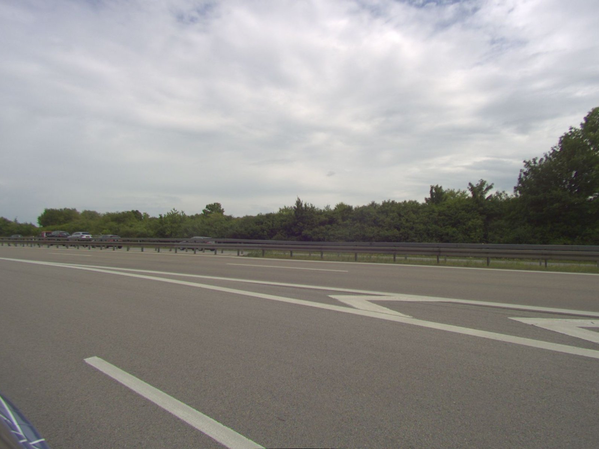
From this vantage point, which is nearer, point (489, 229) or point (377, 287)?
point (377, 287)

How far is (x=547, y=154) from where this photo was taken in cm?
3215

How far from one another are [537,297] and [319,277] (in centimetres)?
590

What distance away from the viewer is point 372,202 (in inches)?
1718

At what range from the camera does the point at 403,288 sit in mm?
9164

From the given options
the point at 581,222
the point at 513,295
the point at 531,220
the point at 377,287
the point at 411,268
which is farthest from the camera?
the point at 531,220

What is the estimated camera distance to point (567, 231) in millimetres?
29599

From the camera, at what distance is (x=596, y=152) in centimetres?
3014

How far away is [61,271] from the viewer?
47.6 ft

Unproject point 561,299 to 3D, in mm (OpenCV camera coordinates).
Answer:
(5261, 1477, 7461)

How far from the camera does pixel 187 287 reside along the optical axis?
9.83 metres

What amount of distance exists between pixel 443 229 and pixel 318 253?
20.3m

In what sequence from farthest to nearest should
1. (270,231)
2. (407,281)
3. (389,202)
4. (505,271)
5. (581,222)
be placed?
(270,231), (389,202), (581,222), (505,271), (407,281)

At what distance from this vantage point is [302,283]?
10353 millimetres

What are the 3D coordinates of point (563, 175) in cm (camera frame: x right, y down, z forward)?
(2091, -376, 2939)

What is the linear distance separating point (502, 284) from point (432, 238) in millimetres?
27345

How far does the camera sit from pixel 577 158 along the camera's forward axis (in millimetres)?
28538

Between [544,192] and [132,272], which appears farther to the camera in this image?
[544,192]

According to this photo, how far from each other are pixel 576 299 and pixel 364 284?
14.9ft

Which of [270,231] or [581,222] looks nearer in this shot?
[581,222]

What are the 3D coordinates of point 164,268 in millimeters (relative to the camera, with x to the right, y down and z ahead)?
(-5572, 1763, 15555)

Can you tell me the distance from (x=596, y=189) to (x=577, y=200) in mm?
1977

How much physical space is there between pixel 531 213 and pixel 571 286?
25.1m
